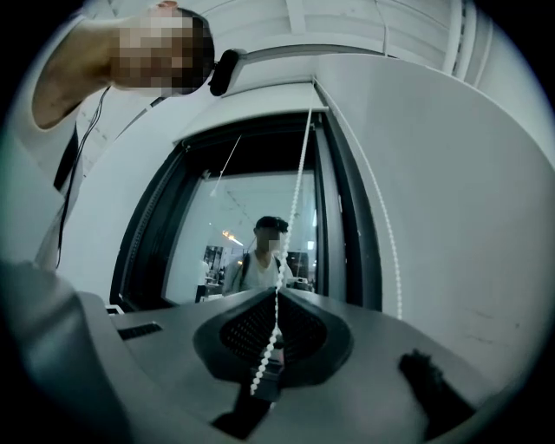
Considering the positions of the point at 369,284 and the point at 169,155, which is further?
the point at 169,155

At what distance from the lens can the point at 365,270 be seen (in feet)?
0.589

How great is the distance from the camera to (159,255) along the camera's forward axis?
1.462ft

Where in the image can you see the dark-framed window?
(199, 234)

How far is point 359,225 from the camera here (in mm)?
212

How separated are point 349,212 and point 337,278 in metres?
0.133

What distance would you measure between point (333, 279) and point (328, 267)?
0.082ft

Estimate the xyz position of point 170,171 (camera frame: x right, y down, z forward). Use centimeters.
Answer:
(-50.8, -24.1, 48.9)

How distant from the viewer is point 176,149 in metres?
0.515

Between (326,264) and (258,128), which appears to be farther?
(258,128)

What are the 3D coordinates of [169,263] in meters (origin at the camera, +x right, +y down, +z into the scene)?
(-0.497, 0.187, 0.482)

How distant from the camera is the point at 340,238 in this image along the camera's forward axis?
9.75 inches

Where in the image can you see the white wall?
(460,199)

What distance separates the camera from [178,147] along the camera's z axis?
521mm

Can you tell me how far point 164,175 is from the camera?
0.466 meters

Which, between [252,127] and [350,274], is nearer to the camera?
[350,274]

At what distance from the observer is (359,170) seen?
261mm

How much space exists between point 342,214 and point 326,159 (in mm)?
183

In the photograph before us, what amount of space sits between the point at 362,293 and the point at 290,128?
552 mm
